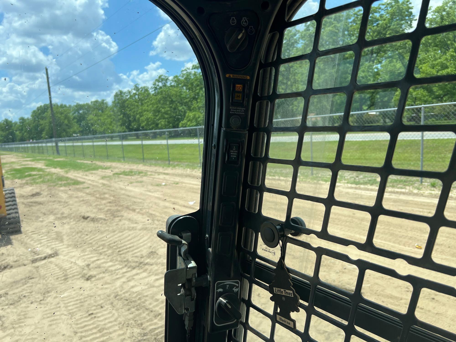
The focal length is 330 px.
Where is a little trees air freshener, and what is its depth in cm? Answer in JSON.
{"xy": [283, 294], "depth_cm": 52.1}
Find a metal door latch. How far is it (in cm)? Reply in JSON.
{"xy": [182, 277], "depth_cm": 58.8}
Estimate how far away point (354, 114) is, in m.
0.44
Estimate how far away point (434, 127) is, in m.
0.36
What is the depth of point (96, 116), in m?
0.86
